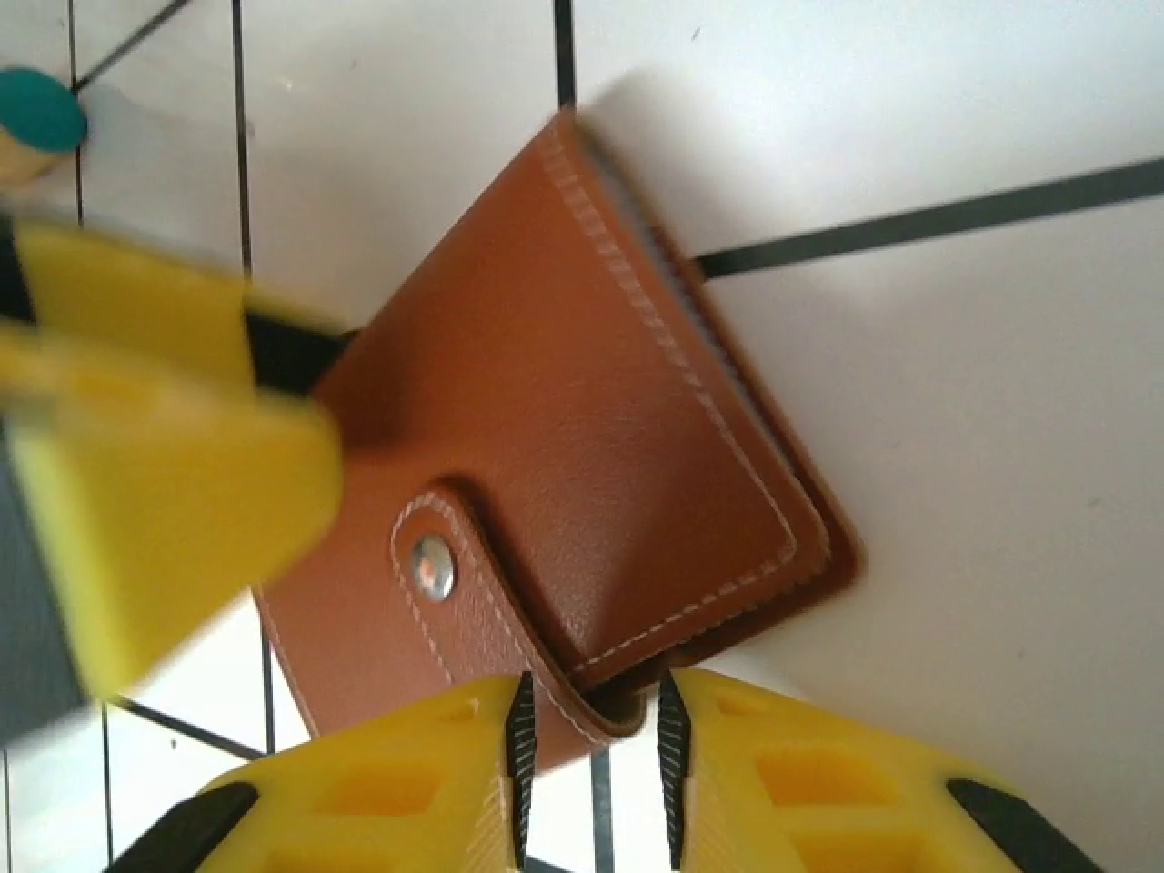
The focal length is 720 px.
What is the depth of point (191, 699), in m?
0.200
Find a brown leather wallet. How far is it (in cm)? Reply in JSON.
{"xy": [548, 408], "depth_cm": 10.0}
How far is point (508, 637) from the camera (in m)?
0.104
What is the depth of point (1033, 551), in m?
0.082
